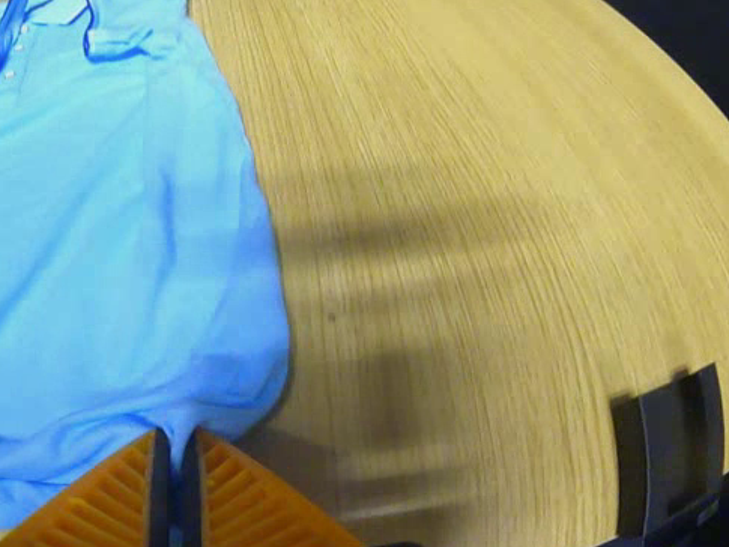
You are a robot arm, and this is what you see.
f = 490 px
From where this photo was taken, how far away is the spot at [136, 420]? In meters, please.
Depth: 0.148 m.
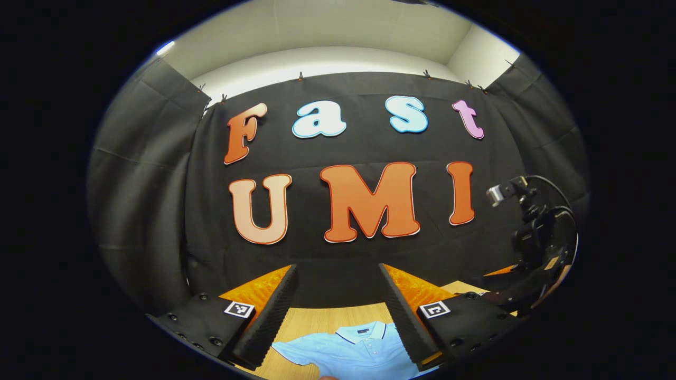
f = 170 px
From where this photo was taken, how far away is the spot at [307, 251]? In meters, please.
Depth: 0.611 m.
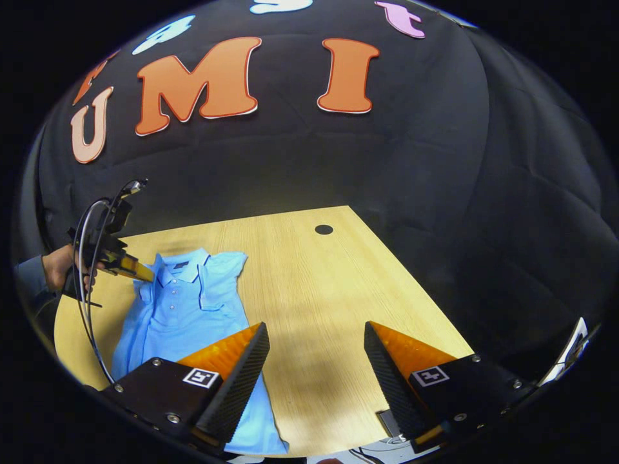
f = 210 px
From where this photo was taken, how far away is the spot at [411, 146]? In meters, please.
Depth: 0.522 m.
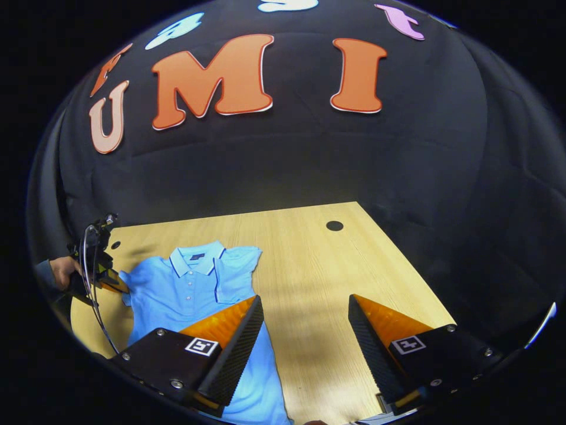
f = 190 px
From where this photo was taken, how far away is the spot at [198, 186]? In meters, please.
Depth: 0.550 m.
